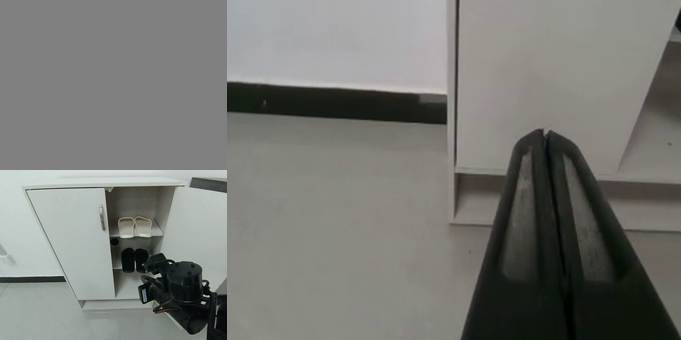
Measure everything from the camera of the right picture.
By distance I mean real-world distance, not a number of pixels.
What's the length of the vector from point [406, 115] to point [454, 38]? 0.439 metres
What's farther from the viewpoint: point [492, 119] or point [250, 1]? point [250, 1]
Estimate the real-world distance between point [250, 1] and point [372, 232]. 0.423 metres
Estimate depth: point [372, 232]. 0.731 metres
Give the 3D distance separating point [660, 110] and point [515, 51]. 0.391 metres
So how far away from us is point [406, 115] in this picture? 0.893 metres
